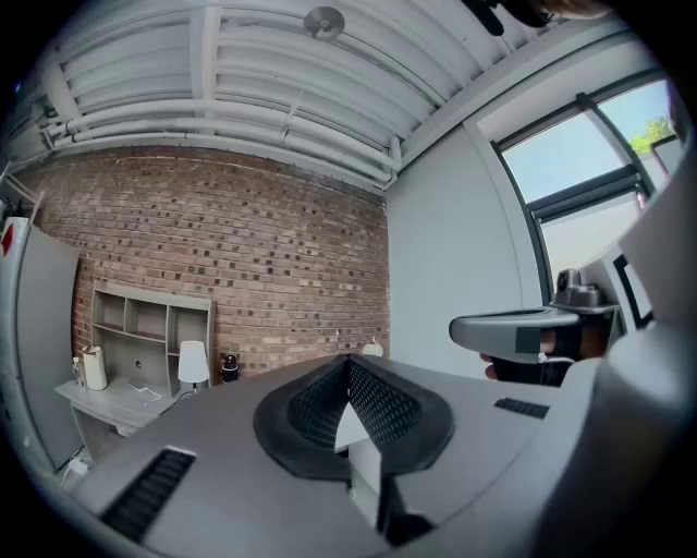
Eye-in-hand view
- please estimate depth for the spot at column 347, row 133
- 1.25 m
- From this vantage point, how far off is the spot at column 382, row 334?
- 1.41 m
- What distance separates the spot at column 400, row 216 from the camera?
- 1.55 m
